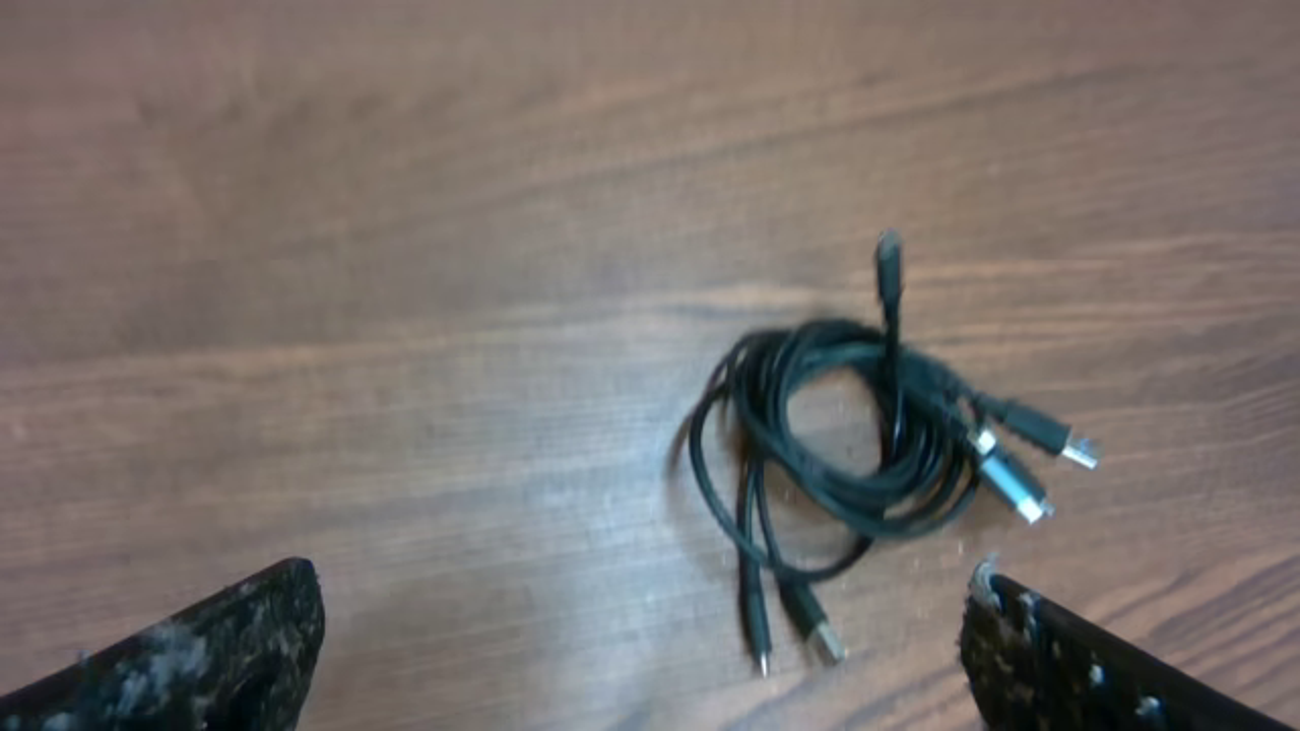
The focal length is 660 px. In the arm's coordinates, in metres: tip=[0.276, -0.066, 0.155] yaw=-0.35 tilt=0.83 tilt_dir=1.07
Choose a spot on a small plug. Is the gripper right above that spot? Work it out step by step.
Small plug: pixel (1004, 470)
Where the gripper would land: (577, 610)
Offset right in the picture ≈ 0.167 m
Offset up in the picture ≈ 0.055 m
Picture right, in the arm's axes = (cos(yaw), sin(yaw)) = (cos(-0.35), sin(-0.35)) = (0.939, -0.343)
Picture up, in the arm's axes = (-sin(yaw), cos(yaw)) = (0.343, 0.939)
Move = offset right × picture right + offset up × picture up = 0.167 × (0.939, -0.343) + 0.055 × (0.343, 0.939) = (0.176, -0.006) m
Target = tip + move = (0.276, -0.066) + (0.176, -0.006) = (0.452, -0.072) m
Length of the move = √(0.176² + (-0.006)²) = 0.176 m
Lined up (within 0.02 m)? 0.176 ≥ 0.02, so no
